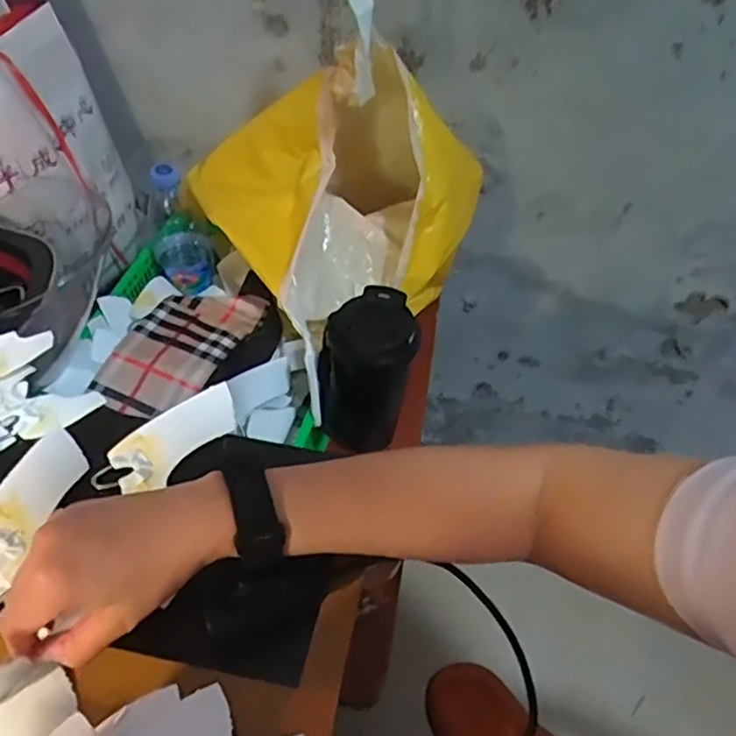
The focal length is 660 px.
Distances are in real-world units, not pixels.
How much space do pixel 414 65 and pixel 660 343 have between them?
1.723ft

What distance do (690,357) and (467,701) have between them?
2.202 feet

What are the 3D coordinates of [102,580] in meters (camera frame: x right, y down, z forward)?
(-0.136, 0.109, 0.336)

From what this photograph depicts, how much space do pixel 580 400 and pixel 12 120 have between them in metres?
0.935

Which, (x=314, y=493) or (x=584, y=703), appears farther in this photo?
(x=584, y=703)

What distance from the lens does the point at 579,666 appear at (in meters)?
1.026

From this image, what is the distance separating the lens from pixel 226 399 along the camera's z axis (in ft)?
1.715

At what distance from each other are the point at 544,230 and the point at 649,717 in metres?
0.755

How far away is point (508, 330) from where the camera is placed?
109.3 cm

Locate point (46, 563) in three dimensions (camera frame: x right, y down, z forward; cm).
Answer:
(-16.0, 9.8, 32.7)

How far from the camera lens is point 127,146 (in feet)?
2.898

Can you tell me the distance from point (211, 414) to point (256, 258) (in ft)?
0.807

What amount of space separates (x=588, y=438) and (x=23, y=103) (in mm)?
1028

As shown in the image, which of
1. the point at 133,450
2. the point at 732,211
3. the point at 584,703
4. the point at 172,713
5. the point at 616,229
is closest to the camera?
the point at 172,713

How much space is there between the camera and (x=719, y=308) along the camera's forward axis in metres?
0.900

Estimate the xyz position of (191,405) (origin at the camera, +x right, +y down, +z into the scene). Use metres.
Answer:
(-0.138, 0.029, 0.512)

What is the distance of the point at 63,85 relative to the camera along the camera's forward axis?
73.3 centimetres

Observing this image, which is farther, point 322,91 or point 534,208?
point 534,208

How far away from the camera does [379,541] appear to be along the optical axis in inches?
15.78

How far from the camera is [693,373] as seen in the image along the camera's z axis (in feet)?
3.199

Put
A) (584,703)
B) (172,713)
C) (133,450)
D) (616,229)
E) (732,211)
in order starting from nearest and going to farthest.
1. (172,713)
2. (133,450)
3. (732,211)
4. (616,229)
5. (584,703)

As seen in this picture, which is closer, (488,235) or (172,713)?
(172,713)

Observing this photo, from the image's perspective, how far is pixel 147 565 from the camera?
34.7 cm
